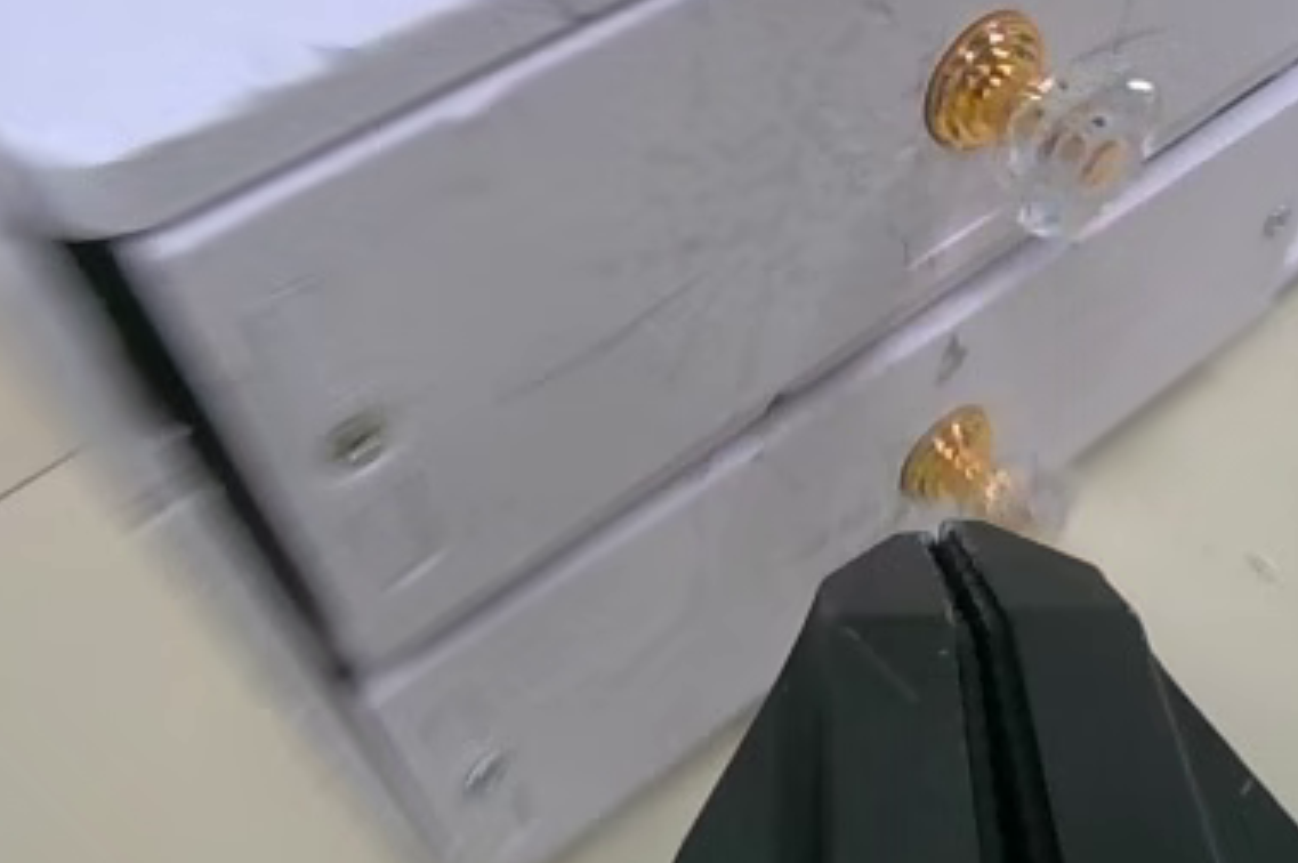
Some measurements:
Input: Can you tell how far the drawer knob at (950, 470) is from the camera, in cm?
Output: 16.2 centimeters
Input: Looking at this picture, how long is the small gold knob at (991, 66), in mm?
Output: 14 millimeters
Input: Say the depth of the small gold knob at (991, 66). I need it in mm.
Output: 123 millimeters
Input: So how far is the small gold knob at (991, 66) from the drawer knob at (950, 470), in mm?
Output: 54 millimeters
